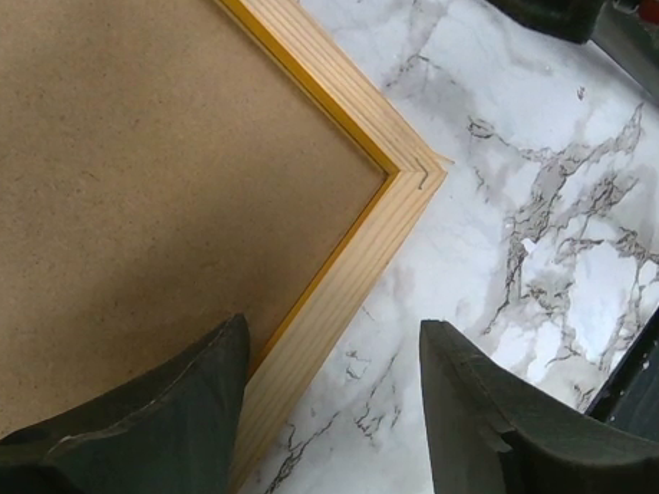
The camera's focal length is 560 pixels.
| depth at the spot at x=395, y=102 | 20 cm |
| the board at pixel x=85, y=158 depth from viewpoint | 14 cm |
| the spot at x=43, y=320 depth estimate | 13 cm |
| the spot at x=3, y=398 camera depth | 13 cm |
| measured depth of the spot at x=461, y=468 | 10 cm |
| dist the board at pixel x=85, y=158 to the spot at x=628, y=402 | 24 cm |
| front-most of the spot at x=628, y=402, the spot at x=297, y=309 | the spot at x=297, y=309 |
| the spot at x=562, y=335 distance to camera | 23 cm |
